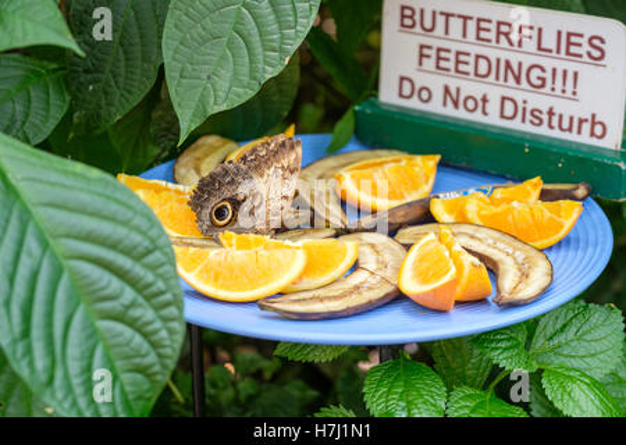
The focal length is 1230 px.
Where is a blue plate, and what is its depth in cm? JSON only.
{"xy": [402, 310], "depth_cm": 93.1}
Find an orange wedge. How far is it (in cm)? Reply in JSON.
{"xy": [316, 256], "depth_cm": 97.8}
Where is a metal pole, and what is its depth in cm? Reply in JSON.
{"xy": [196, 370], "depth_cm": 109.4}
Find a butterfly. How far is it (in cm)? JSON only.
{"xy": [249, 189], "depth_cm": 100.9}
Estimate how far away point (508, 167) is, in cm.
116.3
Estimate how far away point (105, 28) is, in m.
1.052
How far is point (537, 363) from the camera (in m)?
1.007
